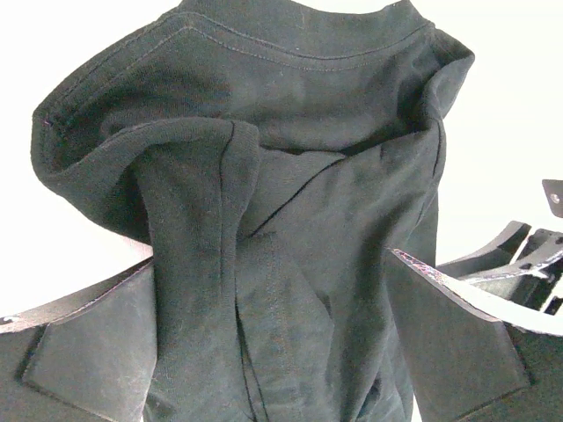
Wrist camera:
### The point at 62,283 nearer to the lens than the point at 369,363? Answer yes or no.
yes

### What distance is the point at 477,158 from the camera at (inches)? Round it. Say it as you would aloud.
fifteen inches

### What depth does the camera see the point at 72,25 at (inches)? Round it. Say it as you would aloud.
five inches

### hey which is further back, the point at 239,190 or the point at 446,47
the point at 446,47

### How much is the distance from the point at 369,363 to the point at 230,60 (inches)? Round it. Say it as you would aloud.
eight inches

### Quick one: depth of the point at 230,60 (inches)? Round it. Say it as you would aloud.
six inches

